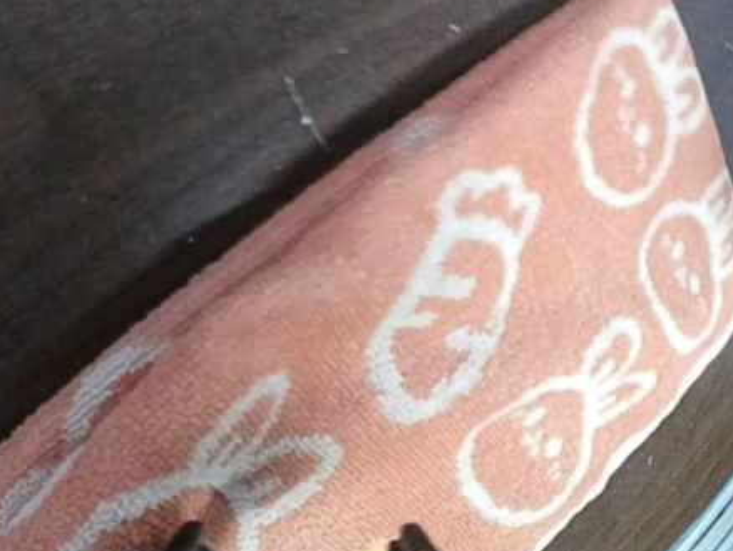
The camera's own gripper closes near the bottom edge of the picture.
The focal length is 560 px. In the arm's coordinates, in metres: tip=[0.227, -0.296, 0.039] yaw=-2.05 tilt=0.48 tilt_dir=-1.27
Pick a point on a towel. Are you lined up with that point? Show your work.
Towel: at (439, 349)
Where the gripper would land: (273, 507)
Gap right in the picture ≈ 0.037 m
Gap up in the picture ≈ 0.031 m
Picture right, in the arm's axes = (cos(yaw), sin(yaw)) = (cos(-2.05), sin(-2.05)) = (-0.461, -0.887)
Picture up, in the arm's axes = (-sin(yaw), cos(yaw)) = (0.887, -0.461)
Move = gap right · picture right + gap up · picture up = 0.037 · (-0.461, -0.887) + 0.031 · (0.887, -0.461) = (0.010, -0.047) m
Target = tip + move = (0.227, -0.296) + (0.010, -0.047) = (0.237, -0.343) m
Length of the move = √(0.010² + (-0.047)²) = 0.048 m
Lined up (within 0.02 m)? 0.048 ≥ 0.02, so no
